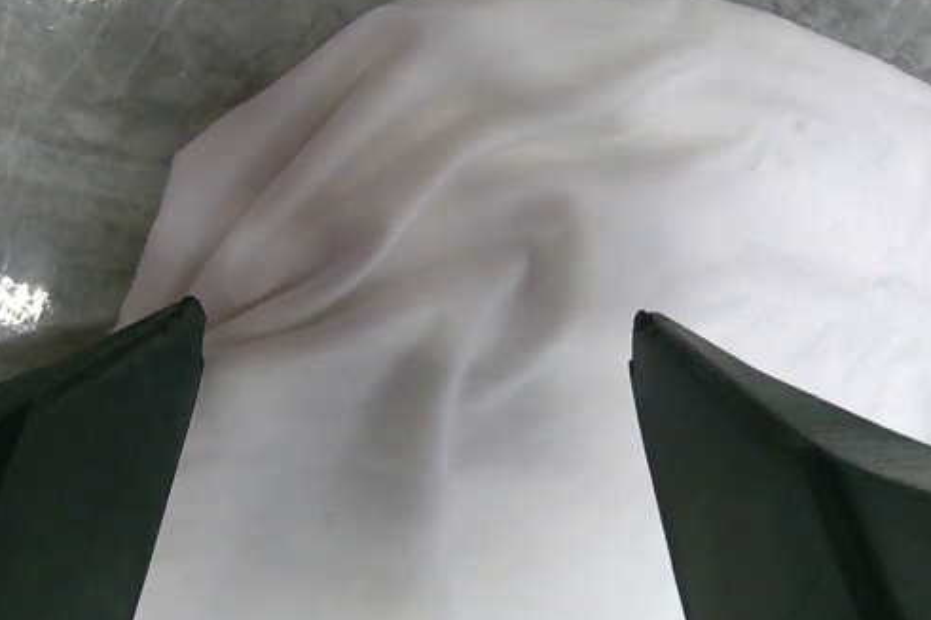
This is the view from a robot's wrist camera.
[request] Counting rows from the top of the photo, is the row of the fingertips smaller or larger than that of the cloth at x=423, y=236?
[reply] larger
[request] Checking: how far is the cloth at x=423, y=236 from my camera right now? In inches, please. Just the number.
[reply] 7.5
